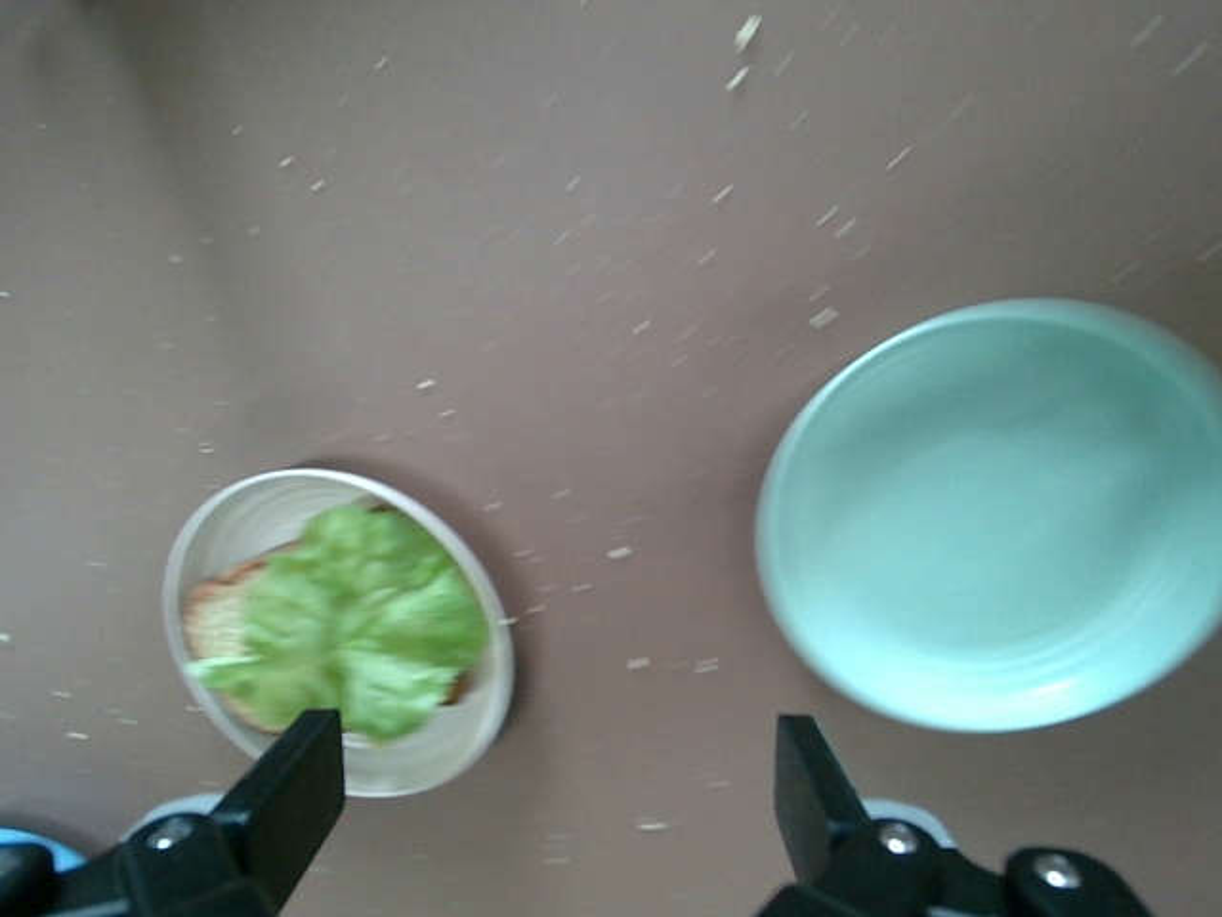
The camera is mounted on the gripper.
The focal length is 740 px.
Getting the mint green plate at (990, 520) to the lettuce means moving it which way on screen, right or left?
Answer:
Left.
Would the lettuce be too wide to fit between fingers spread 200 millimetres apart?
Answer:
No.
